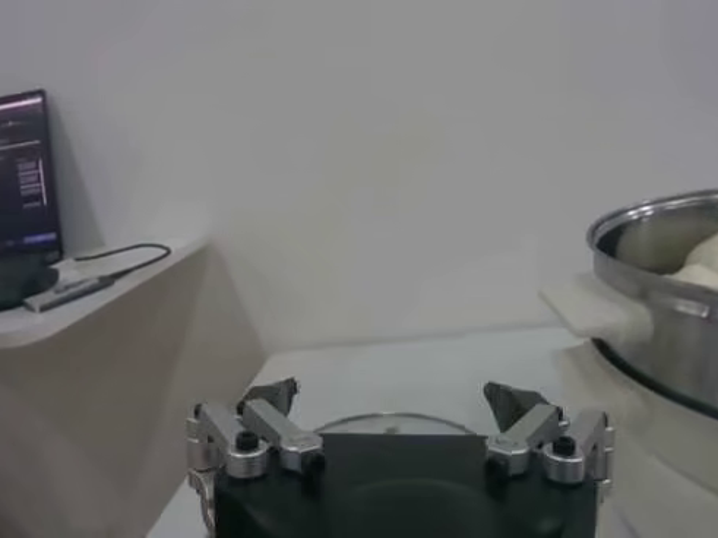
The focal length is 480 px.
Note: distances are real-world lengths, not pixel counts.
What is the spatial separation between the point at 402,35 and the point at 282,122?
20.3 cm

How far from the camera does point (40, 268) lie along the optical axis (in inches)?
21.63

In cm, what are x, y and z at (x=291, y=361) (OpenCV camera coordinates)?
(-10.2, 14.1, 73.8)

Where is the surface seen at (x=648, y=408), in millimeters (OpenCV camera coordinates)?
(183, 88, 295)

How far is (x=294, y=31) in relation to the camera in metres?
0.662

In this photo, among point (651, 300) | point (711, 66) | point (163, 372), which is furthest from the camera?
point (163, 372)

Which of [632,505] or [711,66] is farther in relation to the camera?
[711,66]

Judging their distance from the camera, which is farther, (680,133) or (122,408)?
(122,408)

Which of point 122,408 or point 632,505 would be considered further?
point 122,408

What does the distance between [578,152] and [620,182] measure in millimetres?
70

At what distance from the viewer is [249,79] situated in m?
0.690

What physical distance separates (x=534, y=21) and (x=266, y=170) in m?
0.415

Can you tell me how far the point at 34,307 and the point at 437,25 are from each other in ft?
1.879

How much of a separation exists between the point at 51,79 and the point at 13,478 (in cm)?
78.3

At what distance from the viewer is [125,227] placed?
0.785 metres

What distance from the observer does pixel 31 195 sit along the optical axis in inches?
29.68

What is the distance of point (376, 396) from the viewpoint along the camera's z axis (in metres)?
0.606

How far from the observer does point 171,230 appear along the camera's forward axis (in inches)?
30.36

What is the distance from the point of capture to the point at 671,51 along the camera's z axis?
587 mm

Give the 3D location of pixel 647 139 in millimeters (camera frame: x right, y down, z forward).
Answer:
(379, -170, 616)

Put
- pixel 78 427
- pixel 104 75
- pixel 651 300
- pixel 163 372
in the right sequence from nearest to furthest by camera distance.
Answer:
pixel 651 300 → pixel 104 75 → pixel 163 372 → pixel 78 427

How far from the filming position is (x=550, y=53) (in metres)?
0.612

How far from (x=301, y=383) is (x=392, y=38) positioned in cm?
48.4
